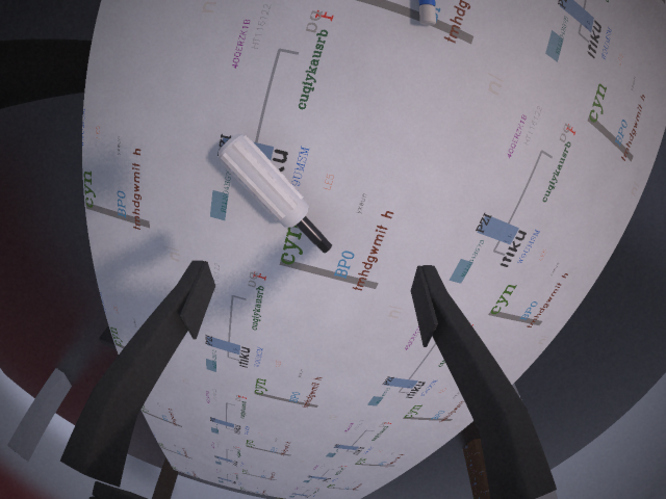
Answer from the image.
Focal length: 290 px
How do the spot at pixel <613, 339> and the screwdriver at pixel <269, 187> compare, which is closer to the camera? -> The screwdriver at pixel <269, 187>.
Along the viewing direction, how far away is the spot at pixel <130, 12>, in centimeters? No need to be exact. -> Around 14 cm.
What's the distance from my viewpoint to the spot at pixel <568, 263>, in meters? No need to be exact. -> Around 0.23 m.
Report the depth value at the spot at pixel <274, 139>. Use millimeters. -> Around 192 mm.
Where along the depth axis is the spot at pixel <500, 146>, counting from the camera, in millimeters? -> Around 186 mm.
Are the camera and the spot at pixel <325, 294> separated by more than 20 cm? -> Yep.
